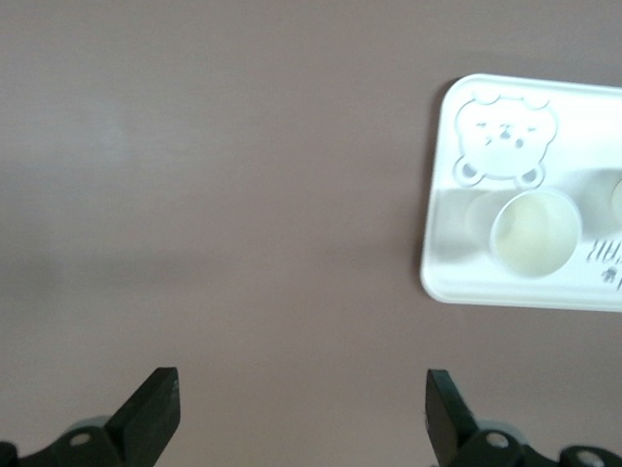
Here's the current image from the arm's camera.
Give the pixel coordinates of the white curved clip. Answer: not in view
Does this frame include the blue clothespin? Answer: no
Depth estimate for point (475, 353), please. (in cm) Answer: 44.5 centimetres
